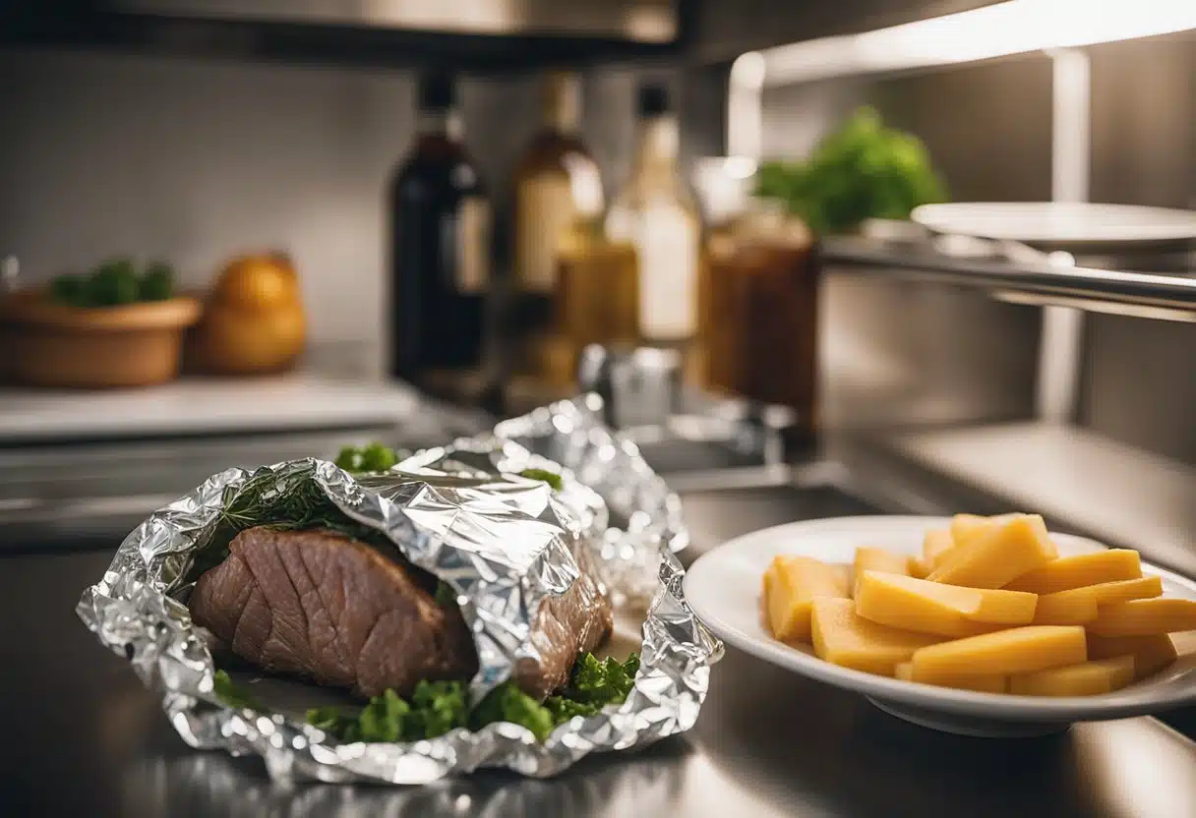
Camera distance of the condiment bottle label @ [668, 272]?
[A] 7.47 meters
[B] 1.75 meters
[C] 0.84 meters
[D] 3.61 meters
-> [B]
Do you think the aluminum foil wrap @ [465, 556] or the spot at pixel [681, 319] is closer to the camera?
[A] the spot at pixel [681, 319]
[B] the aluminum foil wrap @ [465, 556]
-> [B]
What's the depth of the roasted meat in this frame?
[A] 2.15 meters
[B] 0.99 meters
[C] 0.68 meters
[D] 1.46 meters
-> [B]
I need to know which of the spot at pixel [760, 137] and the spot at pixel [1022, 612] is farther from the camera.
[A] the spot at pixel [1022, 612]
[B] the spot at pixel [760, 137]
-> [B]
